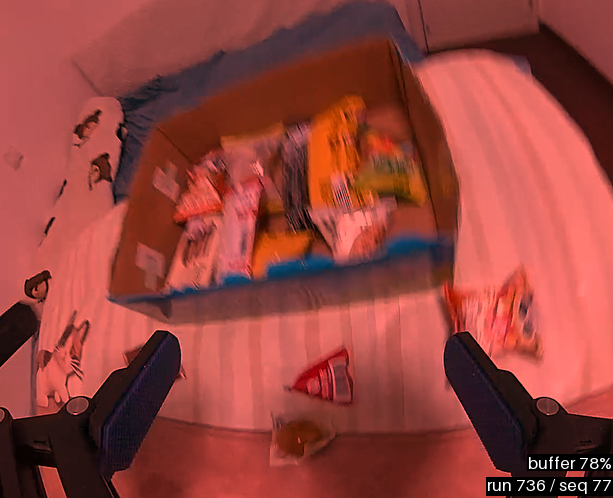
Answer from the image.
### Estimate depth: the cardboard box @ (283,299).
0.288 m

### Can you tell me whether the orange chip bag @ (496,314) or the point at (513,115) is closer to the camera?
The orange chip bag @ (496,314)

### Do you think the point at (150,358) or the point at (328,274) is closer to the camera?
The point at (150,358)

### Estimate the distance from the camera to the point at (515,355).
0.229 m

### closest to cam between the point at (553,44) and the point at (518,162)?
The point at (518,162)

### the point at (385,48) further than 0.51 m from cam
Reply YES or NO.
NO

